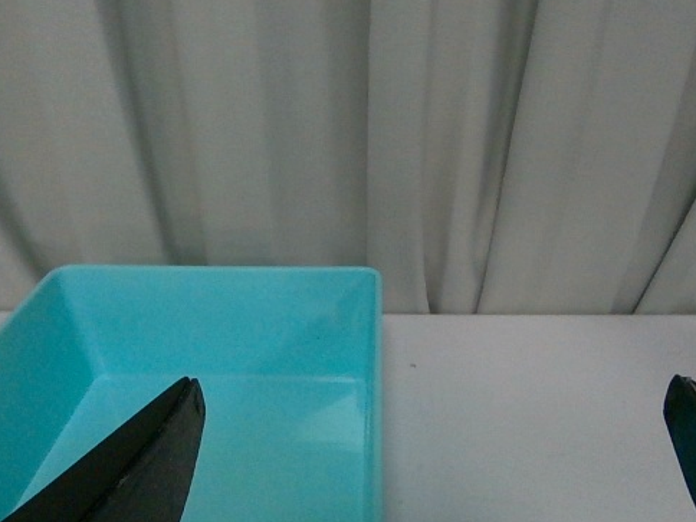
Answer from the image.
Is the spot at pixel <79, 312> more distant from the camera than 40 inches? (yes/no)
Answer:
no
Can you tell me which is farther away, the spot at pixel <174, 243> or the spot at pixel <527, 15>?
Answer:
the spot at pixel <174, 243>
I want to know how far the spot at pixel <101, 107> is from the camera. Round it. Say it as you would aloud.
Answer:
seventeen inches
If I'm looking through this camera, how far away is the spot at pixel <670, 94>? Round it. Say it as you would aloud.
Answer:
sixteen inches
I want to know how far the spot at pixel <5, 258> is from the camera. Round it. Say it as you would aloud.
Answer:
twenty inches
